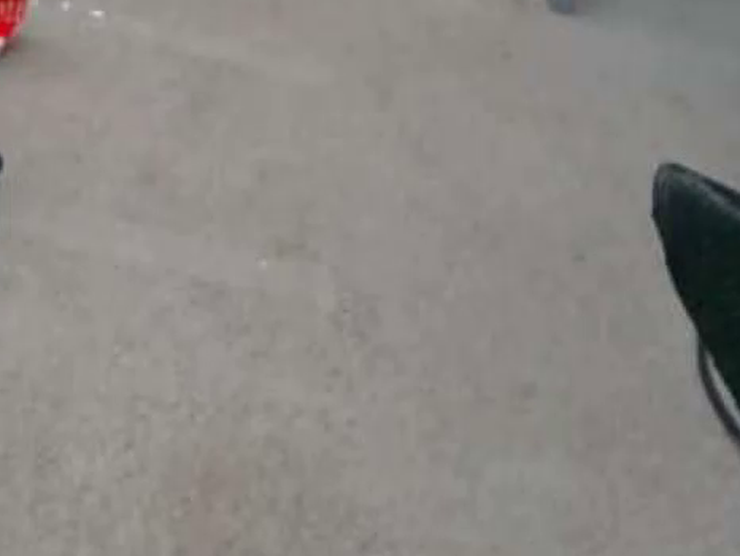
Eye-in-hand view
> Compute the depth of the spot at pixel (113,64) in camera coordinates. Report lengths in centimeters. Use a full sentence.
In this image, the depth of the spot at pixel (113,64) is roughly 93.1 cm.
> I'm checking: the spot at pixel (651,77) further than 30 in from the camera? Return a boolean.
true
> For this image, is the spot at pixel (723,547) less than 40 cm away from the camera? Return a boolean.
false
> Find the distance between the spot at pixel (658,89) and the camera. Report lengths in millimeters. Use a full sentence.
The spot at pixel (658,89) has a depth from the camera of 1099 mm.
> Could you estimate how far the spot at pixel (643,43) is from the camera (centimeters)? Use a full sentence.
The spot at pixel (643,43) sits 122.2 cm from the camera.
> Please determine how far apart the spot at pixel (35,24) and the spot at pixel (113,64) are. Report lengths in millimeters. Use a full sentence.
The vector from the spot at pixel (35,24) to the spot at pixel (113,64) has a length of 150 mm.
